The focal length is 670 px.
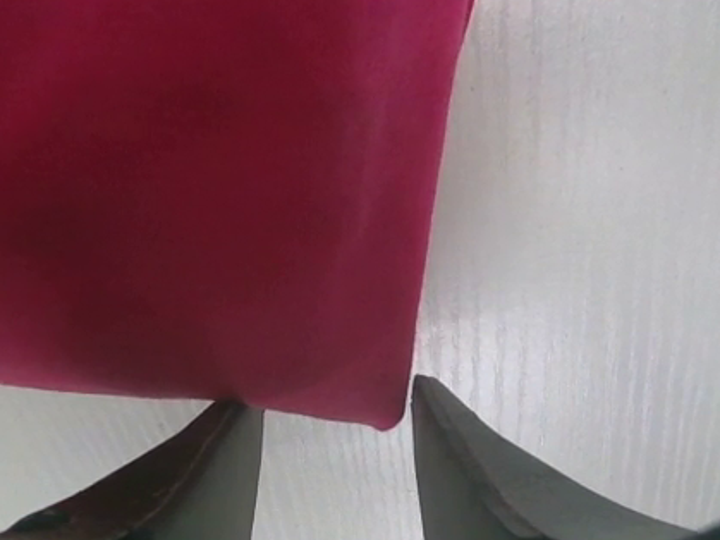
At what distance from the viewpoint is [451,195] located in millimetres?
145

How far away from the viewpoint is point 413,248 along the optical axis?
131 mm

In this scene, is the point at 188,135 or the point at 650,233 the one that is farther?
the point at 650,233

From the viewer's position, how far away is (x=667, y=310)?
163 millimetres

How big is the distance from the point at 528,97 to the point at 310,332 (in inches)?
2.50

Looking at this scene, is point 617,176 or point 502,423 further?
point 502,423

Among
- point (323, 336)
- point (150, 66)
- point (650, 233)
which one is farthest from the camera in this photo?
point (650, 233)

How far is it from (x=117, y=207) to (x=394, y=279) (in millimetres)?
52

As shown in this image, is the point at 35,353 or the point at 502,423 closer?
the point at 35,353

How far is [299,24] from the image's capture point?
0.107m

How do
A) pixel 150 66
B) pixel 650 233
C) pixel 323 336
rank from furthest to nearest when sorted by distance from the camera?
pixel 650 233 > pixel 323 336 > pixel 150 66

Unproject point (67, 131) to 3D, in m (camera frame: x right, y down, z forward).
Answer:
(-0.048, -0.023, 0.110)

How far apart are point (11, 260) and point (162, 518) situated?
64mm

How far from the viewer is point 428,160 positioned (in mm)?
126

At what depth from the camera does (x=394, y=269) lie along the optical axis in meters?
0.130

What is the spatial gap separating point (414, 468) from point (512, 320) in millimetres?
45

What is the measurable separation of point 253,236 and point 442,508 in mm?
58

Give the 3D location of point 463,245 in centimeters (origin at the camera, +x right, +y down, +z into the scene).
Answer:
(2.3, -0.5, 15.1)

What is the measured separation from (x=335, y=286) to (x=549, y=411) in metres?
0.083

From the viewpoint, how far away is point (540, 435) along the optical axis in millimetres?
181

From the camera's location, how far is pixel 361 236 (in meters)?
0.123

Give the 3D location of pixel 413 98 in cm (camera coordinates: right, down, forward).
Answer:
(0.9, -3.0, 11.9)

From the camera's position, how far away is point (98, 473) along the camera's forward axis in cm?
17.8
